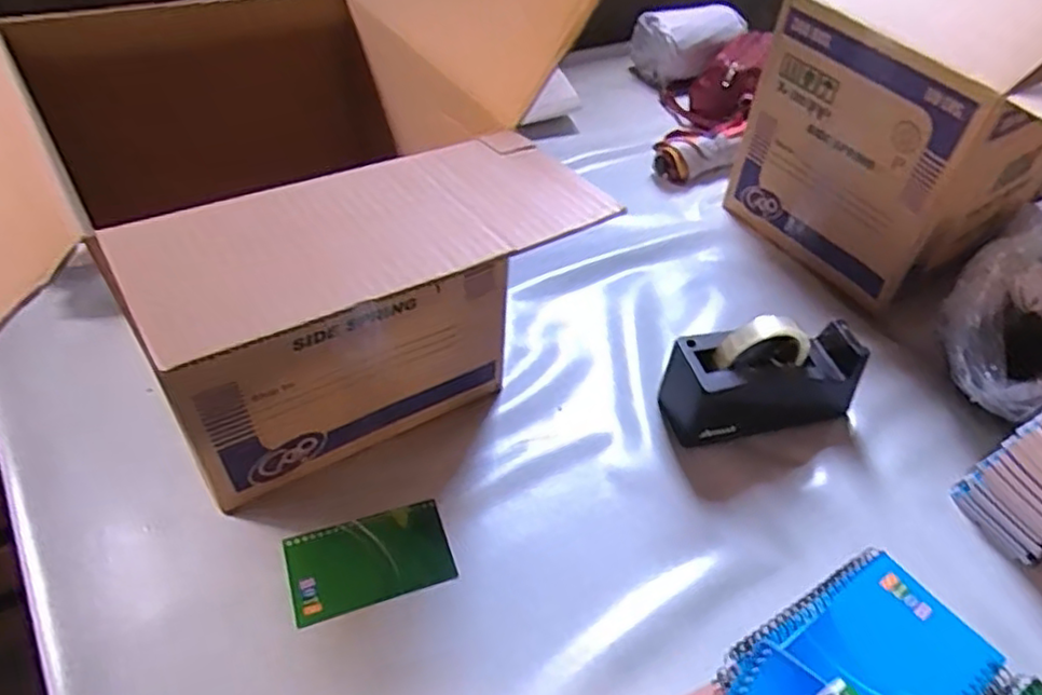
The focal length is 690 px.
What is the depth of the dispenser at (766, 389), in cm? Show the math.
Opposite edges: (657, 393), (866, 365)
Real size ≈ 21.6 cm
Apparent size = sqrt((866 - 657)^2 + (393 - 365)^2) = 211 px
Distance from the camera = focal length * real size / apparent size = 690 * 21.6 / 211 = 70.6 cm
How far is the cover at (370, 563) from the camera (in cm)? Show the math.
Opposite edges: (288, 585), (445, 534)
Real size ≈ 14.1 cm
Apparent size = sqrt((445 - 288)^2 + (585 - 534)^2) = 165 px
Distance from the camera = focal length * real size / apparent size = 690 * 14.1 / 165 = 59.0 cm
